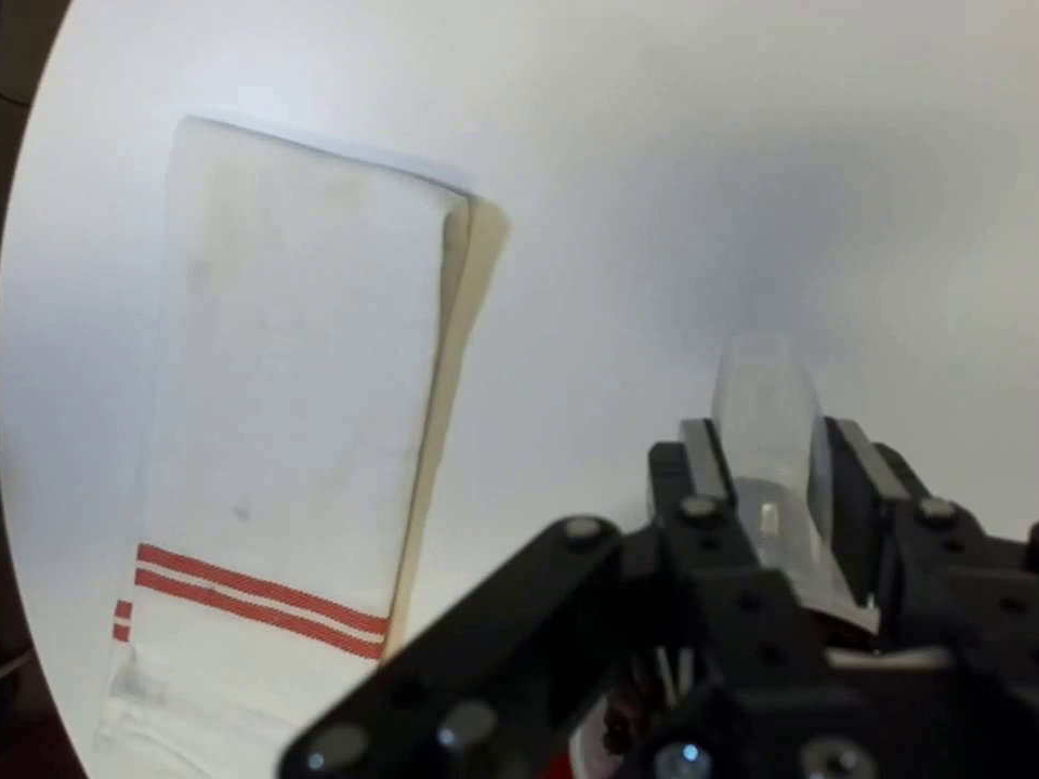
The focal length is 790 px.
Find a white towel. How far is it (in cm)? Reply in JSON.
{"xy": [313, 234], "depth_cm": 37.0}
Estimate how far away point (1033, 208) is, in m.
0.331
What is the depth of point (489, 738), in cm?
8.4
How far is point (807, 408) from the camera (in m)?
0.179
